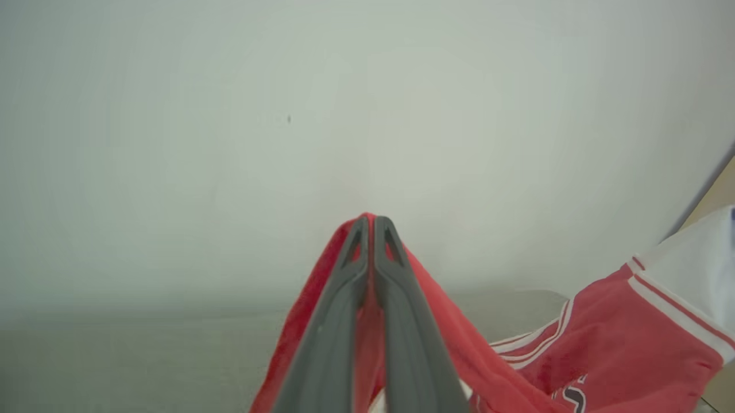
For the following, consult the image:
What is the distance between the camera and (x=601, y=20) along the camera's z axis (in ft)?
1.626

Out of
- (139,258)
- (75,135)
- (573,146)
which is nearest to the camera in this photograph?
(75,135)

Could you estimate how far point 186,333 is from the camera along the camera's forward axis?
0.334 m

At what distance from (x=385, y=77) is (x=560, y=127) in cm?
43.1

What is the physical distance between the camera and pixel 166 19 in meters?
0.299

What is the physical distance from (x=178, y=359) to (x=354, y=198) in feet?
1.093

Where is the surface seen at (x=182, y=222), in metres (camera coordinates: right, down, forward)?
(-0.278, 0.005, 0.406)

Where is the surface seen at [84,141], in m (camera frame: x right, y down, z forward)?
(-0.349, -0.095, 0.320)

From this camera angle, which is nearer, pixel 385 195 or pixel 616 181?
pixel 385 195

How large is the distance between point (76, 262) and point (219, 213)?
209 millimetres

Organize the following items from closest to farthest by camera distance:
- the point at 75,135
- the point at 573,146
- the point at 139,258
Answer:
the point at 75,135
the point at 139,258
the point at 573,146

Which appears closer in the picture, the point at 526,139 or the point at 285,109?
the point at 285,109

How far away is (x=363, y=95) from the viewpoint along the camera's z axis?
0.418m

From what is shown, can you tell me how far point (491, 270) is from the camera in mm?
747

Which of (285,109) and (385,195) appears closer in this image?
(285,109)

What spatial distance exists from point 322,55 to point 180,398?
17.16 inches

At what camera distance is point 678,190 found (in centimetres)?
88.5

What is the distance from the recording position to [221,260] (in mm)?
456

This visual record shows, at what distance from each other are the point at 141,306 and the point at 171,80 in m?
0.358

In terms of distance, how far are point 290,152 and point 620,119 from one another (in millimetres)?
777

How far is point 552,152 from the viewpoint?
0.619 meters

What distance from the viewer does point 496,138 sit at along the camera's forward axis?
1.793 ft

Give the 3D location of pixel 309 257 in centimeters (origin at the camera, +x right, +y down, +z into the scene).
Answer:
(-11.0, 7.3, 51.6)
